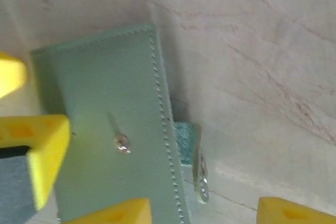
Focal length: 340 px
To be level with the short strap at <186, 142>, the gripper must still advance 6.3 cm.
To be in line with the short strap at <186, 142>, the fingertips should slide 0.7 cm left.
